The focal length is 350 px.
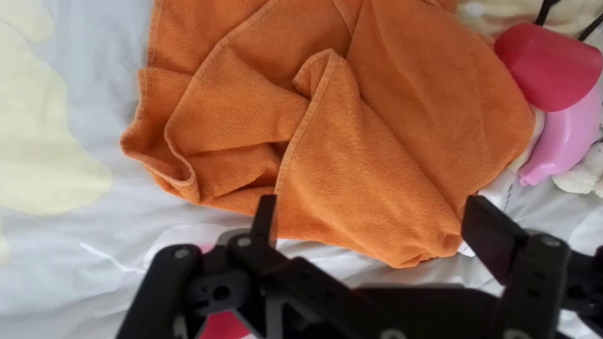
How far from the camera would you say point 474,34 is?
1.088 feet

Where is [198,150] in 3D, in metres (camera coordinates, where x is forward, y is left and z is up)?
(0.346, 0.105, 0.021)

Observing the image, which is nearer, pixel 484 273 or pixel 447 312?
pixel 447 312

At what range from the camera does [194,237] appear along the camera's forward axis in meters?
0.394

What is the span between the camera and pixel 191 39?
324 millimetres

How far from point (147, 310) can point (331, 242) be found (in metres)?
0.324

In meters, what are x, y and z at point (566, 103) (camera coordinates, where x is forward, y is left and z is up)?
(0.365, -0.277, 0.072)

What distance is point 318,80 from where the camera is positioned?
13.32 inches

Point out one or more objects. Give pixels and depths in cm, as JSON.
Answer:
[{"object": "folded orange cloth towel", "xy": [330, 137], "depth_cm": 32.9}]

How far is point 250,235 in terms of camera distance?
11.8 cm

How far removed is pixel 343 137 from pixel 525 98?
0.197 meters

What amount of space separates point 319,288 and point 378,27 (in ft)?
0.992

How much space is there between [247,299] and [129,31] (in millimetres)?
299

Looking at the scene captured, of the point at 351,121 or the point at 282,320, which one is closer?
the point at 282,320

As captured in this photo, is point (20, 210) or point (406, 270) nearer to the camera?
point (20, 210)

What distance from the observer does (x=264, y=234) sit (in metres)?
0.124

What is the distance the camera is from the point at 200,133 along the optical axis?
344 mm

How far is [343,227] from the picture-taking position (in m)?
0.360
